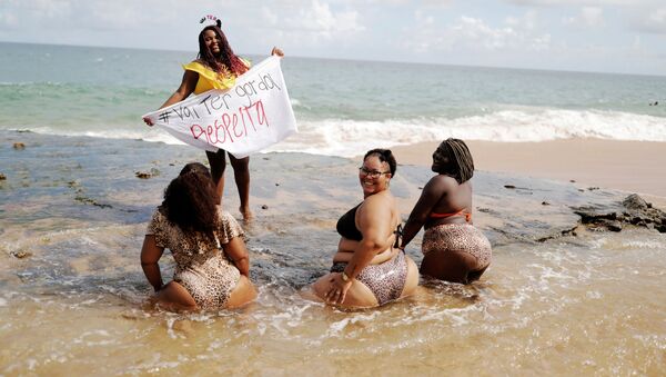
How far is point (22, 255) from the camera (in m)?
5.188
